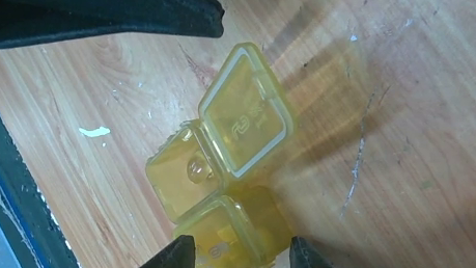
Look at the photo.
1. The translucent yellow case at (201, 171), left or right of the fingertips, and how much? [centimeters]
left 1.4 cm
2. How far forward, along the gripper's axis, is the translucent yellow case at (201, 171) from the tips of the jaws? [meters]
roughly 0.018 m
